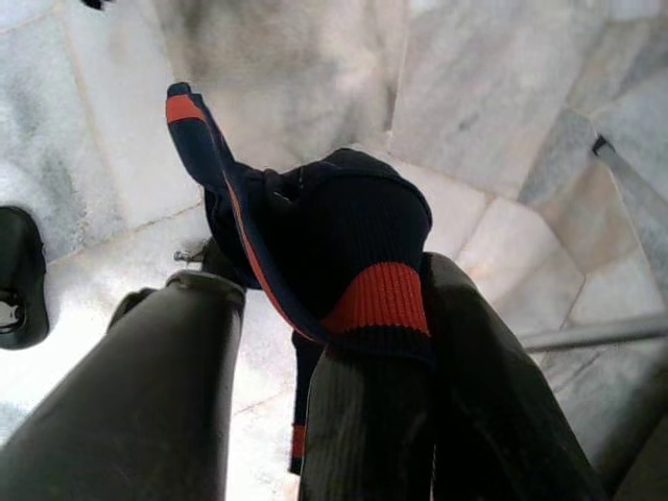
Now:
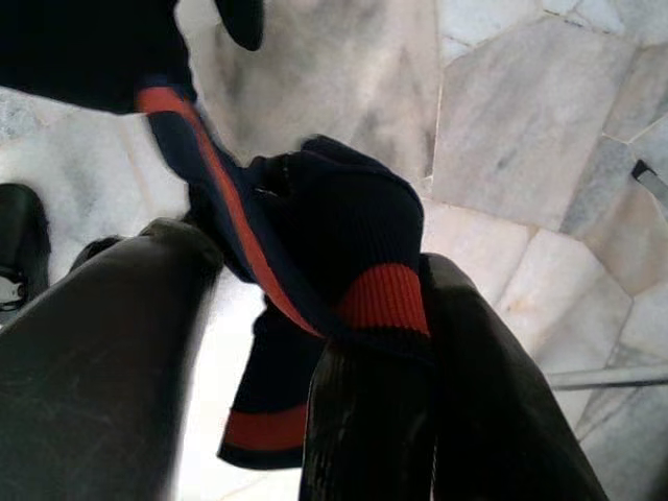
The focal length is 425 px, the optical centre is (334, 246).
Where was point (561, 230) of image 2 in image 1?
[518, 199]
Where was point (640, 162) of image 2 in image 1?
[601, 138]
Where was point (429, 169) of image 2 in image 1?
[388, 124]
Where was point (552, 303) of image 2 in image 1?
[506, 273]
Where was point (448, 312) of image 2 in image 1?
on the gripper
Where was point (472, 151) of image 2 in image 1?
[433, 110]
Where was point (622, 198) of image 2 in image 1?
[581, 173]
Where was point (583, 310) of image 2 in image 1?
[536, 283]
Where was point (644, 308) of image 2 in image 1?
[596, 286]
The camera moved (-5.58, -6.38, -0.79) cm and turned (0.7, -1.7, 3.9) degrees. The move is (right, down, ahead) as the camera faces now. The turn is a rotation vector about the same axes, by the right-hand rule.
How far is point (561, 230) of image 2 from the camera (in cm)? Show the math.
In image 1: (518, 199)
Lens distortion: small
Corrected for the turn = (518, 199) rotated by (-0.7, 1.7, -3.9) degrees = (529, 191)
Parallax in y = 191 - 230 = -39 px
Pixels from centre = 191 - 246 = -55 px
Depth = (focal length * move down - pixels from centre * move ahead) / parallax = (425 * (-6.38) - (-55) * (-0.79)) / (-39) = (-2711.5 - 43.45) / (-39) = -2754.95 / (-39) = 70.6 cm
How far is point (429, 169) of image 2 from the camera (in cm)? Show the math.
In image 1: (388, 124)
Lens distortion: small
Corrected for the turn = (388, 124) rotated by (-0.7, 1.7, -3.9) degrees = (392, 125)
Parallax in y = 125 - 169 = -44 px
Pixels from centre = 125 - 246 = -121 px
Depth = (focal length * move down - pixels from centre * move ahead) / parallax = (425 * (-6.38) - (-121) * (-0.79)) / (-44) = (-2711.5 - 95.59) / (-44) = -2807.09 / (-44) = 63.8 cm
